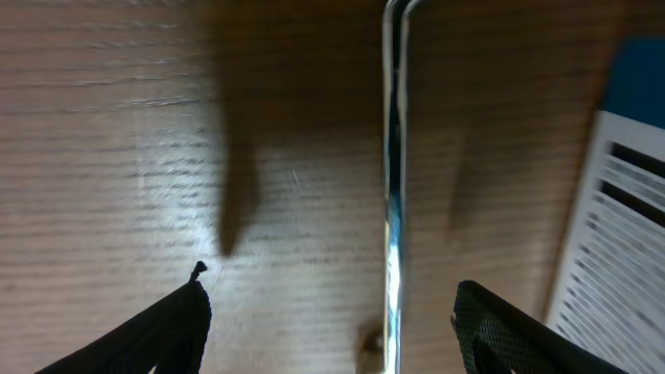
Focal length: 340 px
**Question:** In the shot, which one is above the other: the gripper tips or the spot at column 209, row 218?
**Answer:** the spot at column 209, row 218

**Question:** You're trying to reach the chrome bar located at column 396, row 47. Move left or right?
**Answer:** right

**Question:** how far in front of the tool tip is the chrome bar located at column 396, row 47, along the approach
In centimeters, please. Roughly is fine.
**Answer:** 2

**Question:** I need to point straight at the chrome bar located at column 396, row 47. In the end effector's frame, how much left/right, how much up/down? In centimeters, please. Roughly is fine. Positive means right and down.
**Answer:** 2, -7

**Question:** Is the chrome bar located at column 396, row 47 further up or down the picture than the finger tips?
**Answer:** up

